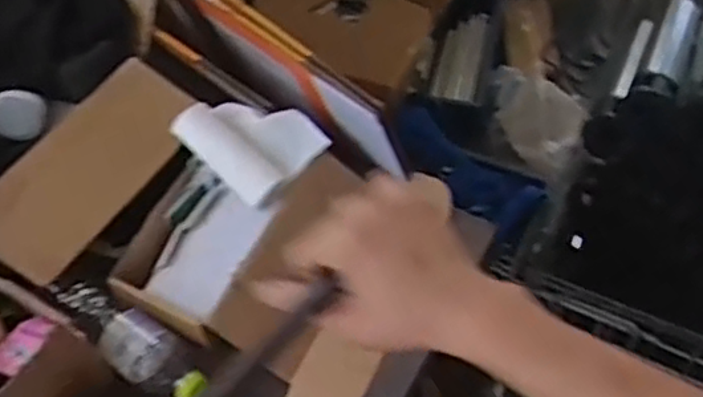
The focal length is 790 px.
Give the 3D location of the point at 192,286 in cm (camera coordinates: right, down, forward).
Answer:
(-17.4, 9.6, 88.3)

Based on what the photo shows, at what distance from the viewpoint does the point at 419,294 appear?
44.7 cm

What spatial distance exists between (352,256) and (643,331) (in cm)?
64.7

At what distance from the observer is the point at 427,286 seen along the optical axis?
1.479ft

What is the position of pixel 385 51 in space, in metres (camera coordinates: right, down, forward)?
(0.076, -0.329, 1.768)

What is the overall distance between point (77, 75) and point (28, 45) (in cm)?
6.2

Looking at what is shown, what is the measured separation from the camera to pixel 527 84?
6.116ft

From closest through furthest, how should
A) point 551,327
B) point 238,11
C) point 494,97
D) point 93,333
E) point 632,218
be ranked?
point 551,327 → point 93,333 → point 238,11 → point 632,218 → point 494,97

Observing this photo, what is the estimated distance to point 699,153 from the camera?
1026mm

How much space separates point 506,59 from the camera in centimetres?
214.8

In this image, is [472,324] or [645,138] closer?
[472,324]

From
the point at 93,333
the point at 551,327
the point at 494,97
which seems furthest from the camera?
the point at 494,97

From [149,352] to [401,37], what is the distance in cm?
109.1

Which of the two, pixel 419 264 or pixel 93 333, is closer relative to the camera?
pixel 419 264

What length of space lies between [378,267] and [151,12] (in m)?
0.662

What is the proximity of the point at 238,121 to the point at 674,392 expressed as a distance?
0.644 meters

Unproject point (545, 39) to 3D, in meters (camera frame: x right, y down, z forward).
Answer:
(0.557, -0.456, 2.242)

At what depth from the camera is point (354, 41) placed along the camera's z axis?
178.6cm

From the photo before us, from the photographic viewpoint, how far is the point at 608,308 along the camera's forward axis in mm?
976

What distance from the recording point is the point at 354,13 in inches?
70.58

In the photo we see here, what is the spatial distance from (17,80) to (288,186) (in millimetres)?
339

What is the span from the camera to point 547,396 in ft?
1.426

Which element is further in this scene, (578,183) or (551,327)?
(578,183)
